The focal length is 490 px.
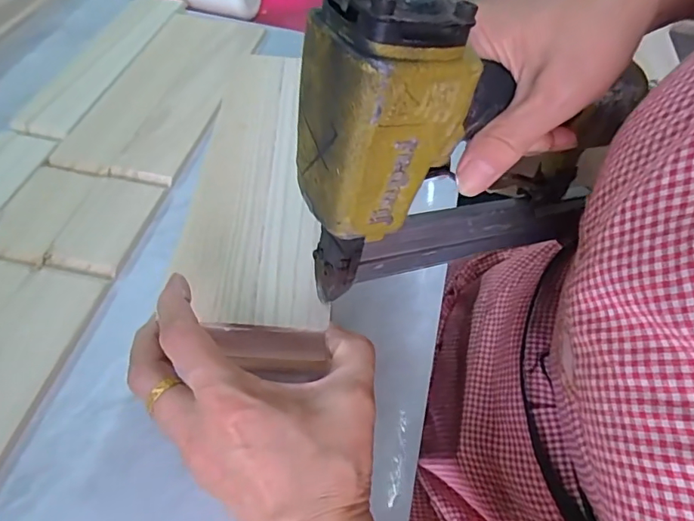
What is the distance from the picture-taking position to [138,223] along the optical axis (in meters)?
0.397

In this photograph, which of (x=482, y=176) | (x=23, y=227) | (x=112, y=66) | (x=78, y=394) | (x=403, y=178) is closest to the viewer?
(x=403, y=178)

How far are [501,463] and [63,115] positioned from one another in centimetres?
47.9

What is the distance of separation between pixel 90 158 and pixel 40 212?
6.7cm

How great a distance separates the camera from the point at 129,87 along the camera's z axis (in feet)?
1.619

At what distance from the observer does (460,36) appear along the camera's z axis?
182mm

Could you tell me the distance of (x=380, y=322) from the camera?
358mm

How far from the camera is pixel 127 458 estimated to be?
0.294 m

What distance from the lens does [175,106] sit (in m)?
0.481

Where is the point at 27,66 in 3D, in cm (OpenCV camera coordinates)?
(-34.6, -21.1, 52.8)

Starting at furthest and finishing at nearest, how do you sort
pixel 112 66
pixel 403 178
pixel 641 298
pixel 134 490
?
pixel 112 66, pixel 134 490, pixel 403 178, pixel 641 298

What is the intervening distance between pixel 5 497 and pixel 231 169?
24.4 cm

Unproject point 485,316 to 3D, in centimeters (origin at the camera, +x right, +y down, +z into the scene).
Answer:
(11.0, 4.4, 38.8)

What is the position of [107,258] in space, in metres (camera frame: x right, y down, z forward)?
(-0.182, -0.001, 0.373)

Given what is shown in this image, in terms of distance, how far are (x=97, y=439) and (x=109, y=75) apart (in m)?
0.378

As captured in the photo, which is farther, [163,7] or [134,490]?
[163,7]

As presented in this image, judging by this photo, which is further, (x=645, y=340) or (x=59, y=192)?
(x=59, y=192)

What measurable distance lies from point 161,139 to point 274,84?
0.121 metres

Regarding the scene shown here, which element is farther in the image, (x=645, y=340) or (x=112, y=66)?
(x=112, y=66)

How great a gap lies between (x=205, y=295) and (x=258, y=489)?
0.383ft

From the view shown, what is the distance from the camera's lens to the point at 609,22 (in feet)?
0.683

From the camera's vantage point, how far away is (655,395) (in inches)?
6.08

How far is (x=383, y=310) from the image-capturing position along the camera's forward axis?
0.361 meters
